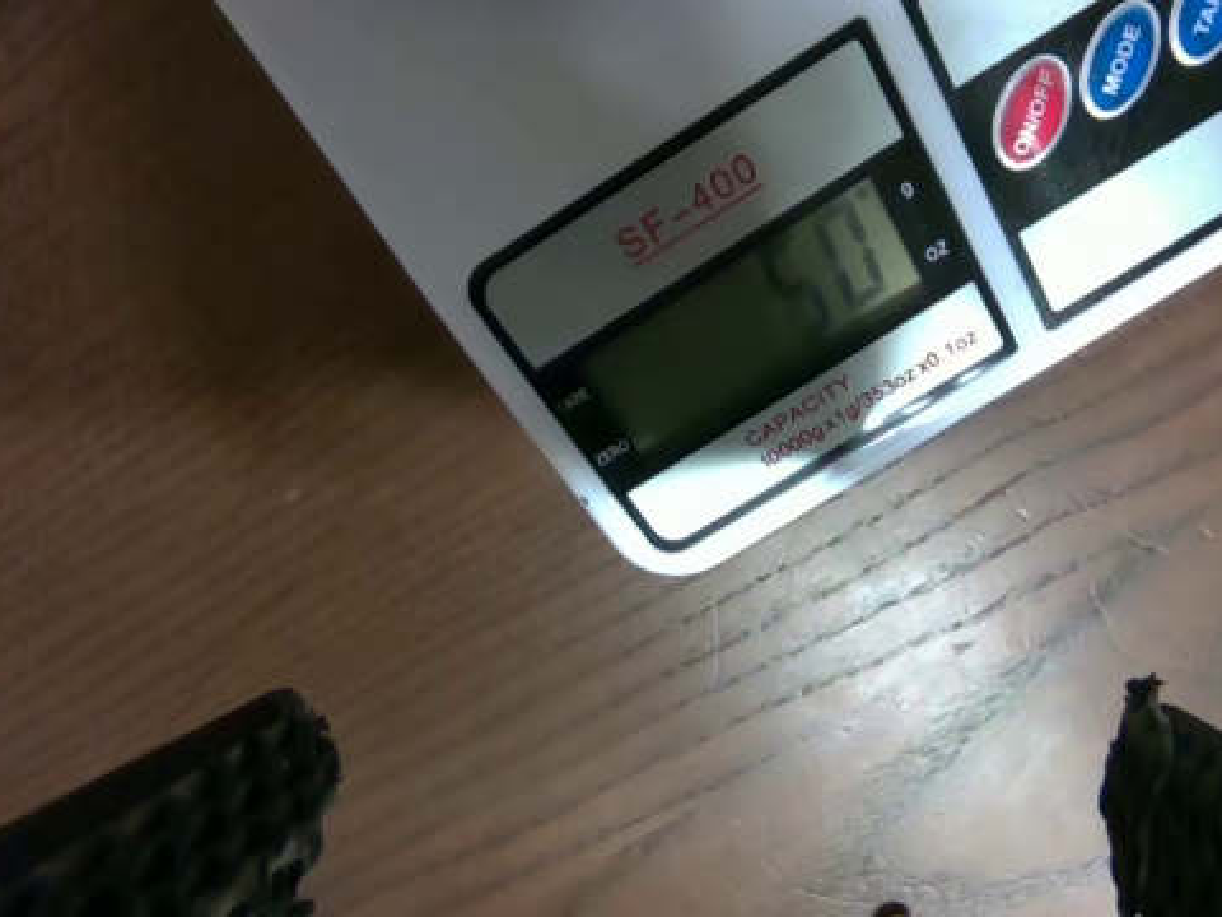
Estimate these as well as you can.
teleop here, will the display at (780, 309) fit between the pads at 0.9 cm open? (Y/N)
N

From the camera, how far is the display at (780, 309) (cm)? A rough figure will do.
It's roughly 13 cm from the lens.

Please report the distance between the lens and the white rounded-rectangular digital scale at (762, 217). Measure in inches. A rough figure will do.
Around 5 in.

